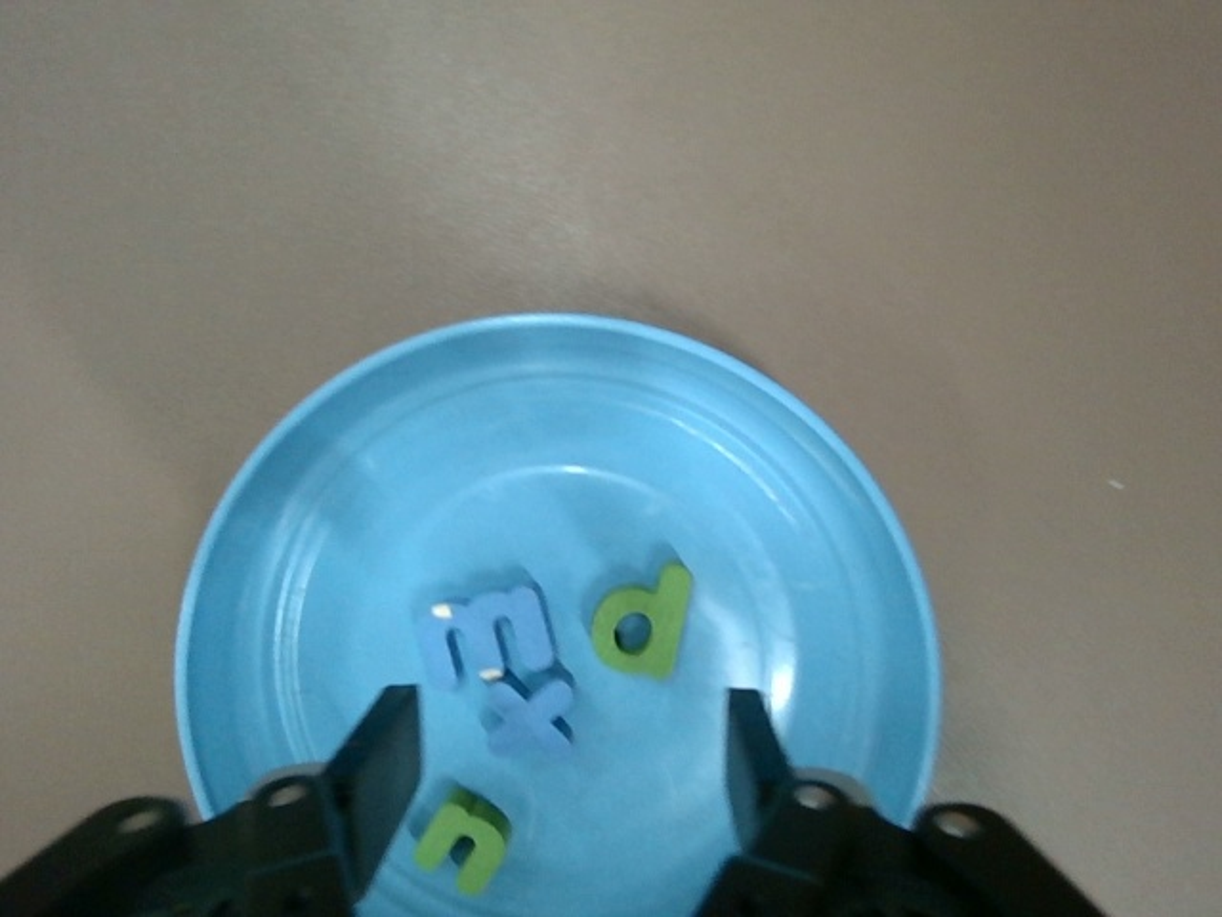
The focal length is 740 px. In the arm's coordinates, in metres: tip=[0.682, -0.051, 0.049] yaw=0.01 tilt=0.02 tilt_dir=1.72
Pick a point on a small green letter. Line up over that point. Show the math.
Small green letter: pixel (638, 621)
Where the gripper would land: (581, 674)
Offset right in the picture ≈ 0.016 m
Offset up in the picture ≈ 0.015 m
Picture right, in the arm's axes = (cos(yaw), sin(yaw)) = (cos(0.01), sin(0.01)) = (1.000, 0.010)
Picture up, in the arm's axes = (-sin(yaw), cos(yaw)) = (-0.010, 1.000)
Move = offset right · picture right + offset up · picture up = 0.016 · (1.000, 0.010) + 0.015 · (-0.010, 1.000) = (0.016, 0.015) m
Target = tip + move = (0.682, -0.051) + (0.016, 0.015) = (0.698, -0.036) m
Length of the move = √(0.016² + 0.015²) = 0.022 m
Lined up already (within 0.02 m)? 0.022 ≥ 0.02, so no
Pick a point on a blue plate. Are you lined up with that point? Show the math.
Blue plate: pixel (558, 457)
Where the gripper would land: (581, 674)
Offset right in the picture ≈ -0.004 m
Offset up in the picture ≈ 0.062 m
Picture right, in the arm's axes = (cos(yaw), sin(yaw)) = (cos(0.01), sin(0.01)) = (1.000, 0.010)
Picture up, in the arm's axes = (-sin(yaw), cos(yaw)) = (-0.010, 1.000)
Move = offset right · picture right + offset up · picture up = -0.004 · (1.000, 0.010) + 0.062 · (-0.010, 1.000) = (-0.005, 0.062) m
Target = tip + move = (0.682, -0.051) + (-0.005, 0.062) = (0.677, 0.011) m
Length of the move = √((-0.005)² + 0.062²) = 0.062 m
Lined up (within 0.02 m)? 0.062 ≥ 0.02, so no
